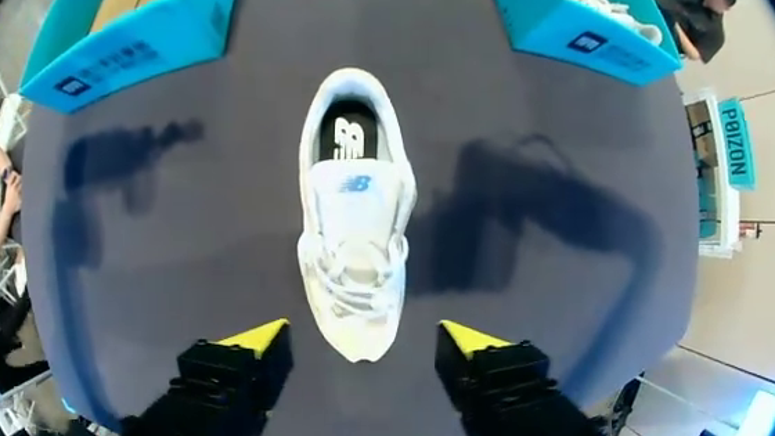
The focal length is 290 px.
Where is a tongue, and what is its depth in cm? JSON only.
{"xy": [356, 194], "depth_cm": 22.3}
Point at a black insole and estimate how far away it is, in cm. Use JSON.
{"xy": [350, 129], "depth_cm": 25.3}
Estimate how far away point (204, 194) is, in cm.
31.7
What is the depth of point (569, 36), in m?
0.271
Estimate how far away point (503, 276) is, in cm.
33.8
